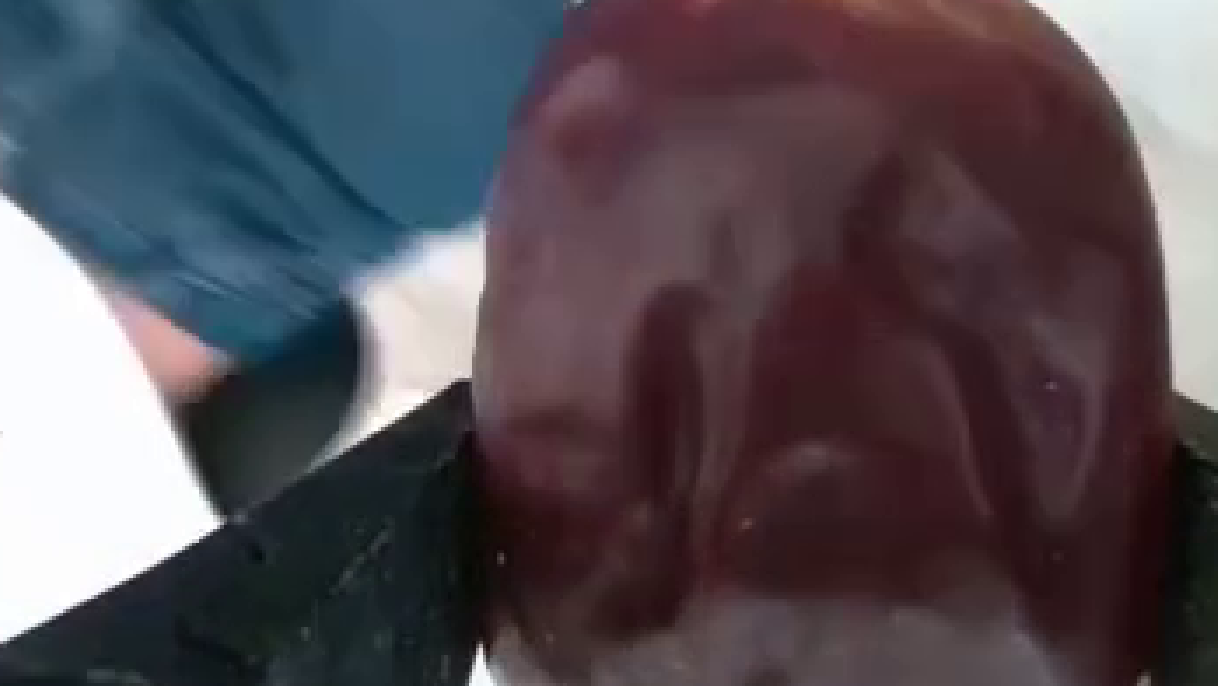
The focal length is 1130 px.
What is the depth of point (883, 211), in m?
0.081
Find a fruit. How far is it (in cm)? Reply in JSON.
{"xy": [827, 397], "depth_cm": 8.2}
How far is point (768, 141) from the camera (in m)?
0.082
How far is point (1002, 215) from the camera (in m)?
0.082
